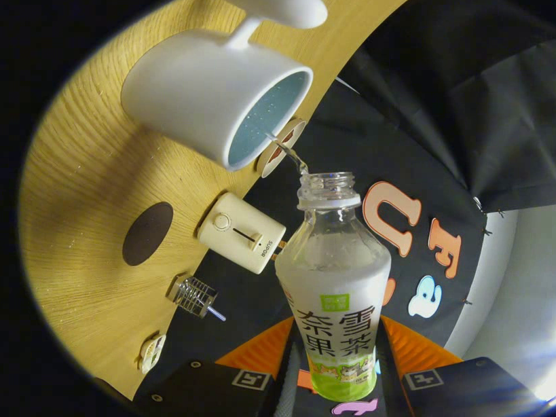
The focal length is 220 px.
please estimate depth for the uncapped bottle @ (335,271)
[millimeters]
82
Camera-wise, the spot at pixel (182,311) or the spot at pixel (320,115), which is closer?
spot at pixel (182,311)
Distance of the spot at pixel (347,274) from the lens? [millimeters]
80
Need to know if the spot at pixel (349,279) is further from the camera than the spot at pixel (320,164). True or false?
false
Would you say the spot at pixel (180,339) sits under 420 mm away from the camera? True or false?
false
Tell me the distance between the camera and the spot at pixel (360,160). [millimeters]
868
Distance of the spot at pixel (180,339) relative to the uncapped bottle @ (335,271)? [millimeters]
746
